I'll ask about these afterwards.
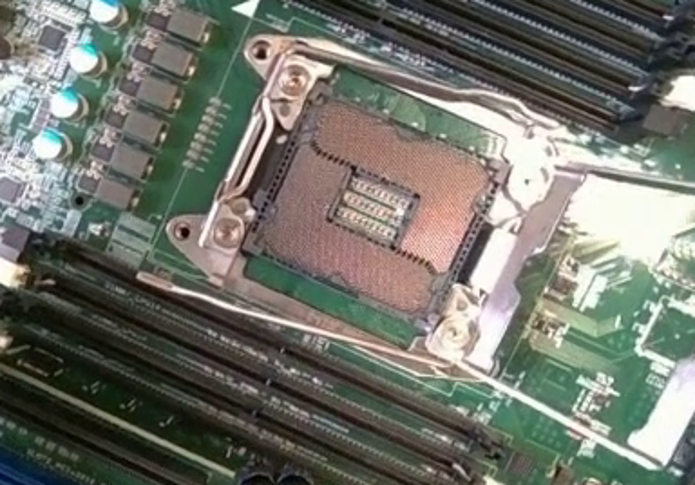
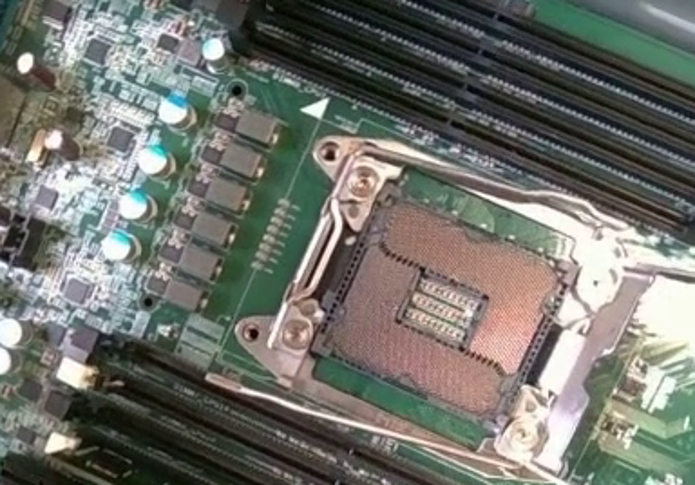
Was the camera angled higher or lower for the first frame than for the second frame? lower
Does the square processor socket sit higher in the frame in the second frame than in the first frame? no
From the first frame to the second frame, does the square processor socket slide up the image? no
